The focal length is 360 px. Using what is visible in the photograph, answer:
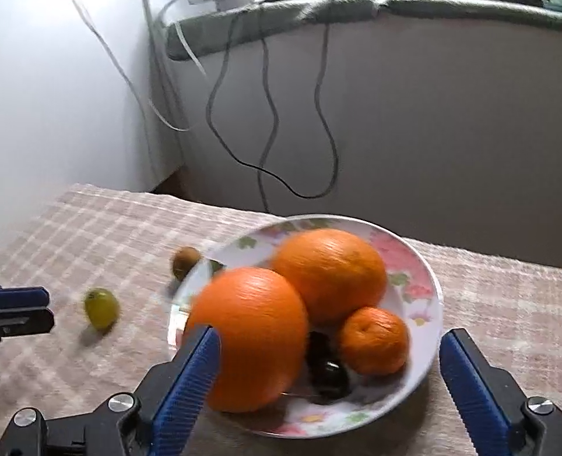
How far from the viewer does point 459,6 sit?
1.214 feet

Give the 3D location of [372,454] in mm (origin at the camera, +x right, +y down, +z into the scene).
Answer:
(47, 126, 165)

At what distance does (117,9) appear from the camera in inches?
21.47

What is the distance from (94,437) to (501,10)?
1.793ft

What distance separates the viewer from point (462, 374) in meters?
0.09

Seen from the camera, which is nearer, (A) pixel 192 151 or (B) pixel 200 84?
(B) pixel 200 84

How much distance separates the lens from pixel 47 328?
0.680 ft

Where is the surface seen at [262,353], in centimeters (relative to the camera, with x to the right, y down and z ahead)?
(-0.9, 5.5, 15.3)

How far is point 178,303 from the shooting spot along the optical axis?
0.24 meters

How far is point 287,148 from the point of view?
2.081 feet

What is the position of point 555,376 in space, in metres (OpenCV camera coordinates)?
(0.174, 0.097, 0.166)

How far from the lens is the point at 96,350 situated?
26.1cm

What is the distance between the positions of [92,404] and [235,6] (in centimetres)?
62.7

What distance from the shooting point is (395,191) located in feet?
1.96

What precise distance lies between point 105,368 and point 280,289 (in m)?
0.18

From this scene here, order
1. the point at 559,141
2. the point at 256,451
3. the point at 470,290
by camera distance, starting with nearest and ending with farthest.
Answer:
the point at 256,451 < the point at 470,290 < the point at 559,141

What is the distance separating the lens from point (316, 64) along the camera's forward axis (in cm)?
51.2

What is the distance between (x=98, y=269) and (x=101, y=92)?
405 mm

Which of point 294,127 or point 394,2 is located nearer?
point 394,2

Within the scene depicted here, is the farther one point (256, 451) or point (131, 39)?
point (131, 39)

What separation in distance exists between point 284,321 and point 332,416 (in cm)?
5.8

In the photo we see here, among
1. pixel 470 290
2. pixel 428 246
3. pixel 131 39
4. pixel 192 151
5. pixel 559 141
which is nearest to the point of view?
pixel 470 290

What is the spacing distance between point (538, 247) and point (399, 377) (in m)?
0.52
